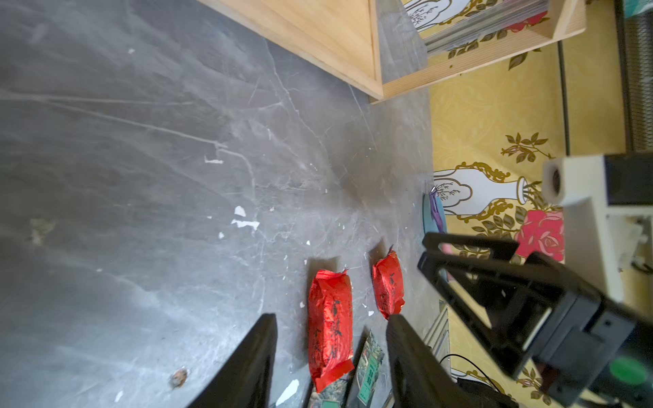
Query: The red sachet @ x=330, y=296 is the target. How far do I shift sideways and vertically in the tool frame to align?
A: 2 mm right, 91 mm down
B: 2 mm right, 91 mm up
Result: A
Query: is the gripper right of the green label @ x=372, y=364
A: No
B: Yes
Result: A
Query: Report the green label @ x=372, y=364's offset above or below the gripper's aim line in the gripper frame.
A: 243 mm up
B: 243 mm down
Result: B
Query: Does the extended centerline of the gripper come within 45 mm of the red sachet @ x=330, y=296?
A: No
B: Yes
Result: A
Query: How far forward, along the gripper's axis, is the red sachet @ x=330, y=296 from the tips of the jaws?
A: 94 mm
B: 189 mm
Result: A
